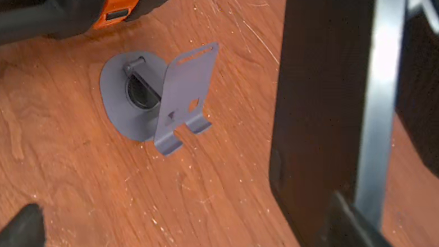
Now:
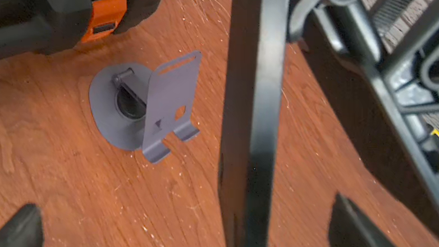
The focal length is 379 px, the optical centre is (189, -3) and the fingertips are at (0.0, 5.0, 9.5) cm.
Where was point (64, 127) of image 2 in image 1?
[74, 115]
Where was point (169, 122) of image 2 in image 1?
[182, 114]
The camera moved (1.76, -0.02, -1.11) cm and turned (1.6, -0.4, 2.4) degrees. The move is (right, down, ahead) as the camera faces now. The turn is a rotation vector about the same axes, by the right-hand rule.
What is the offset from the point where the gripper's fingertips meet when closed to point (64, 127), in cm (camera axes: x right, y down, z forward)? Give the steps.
Match in image 1: (74, 115)
Lens distortion: small
Without the rotation = (74, 115) rotated by (-1.6, 0.4, -2.4) degrees = (81, 131)
Disparity in x = 81 − 64 = 17 px
Pixels from centre = 81 − 189 = -108 px
Depth = (focal length × move right − pixels from centre × move ahead) / disparity = (379 × 1.76 − (-108) × (-1.11)) / 17 = (667.04 − 119.88) / 17 = 547.16 / 17 = 32.2 cm
Right of the camera ≈ -10.6 cm
Down from the camera ≈ 10.4 cm
From the fingertips = (right, down, depth) − fingertips = (-10.6, 10.4, 32.2) − (0.0, 5.0, 9.5) = (-10.6, 5.4, 22.7) cm
If I closed now, would that point be between the fingertips? no
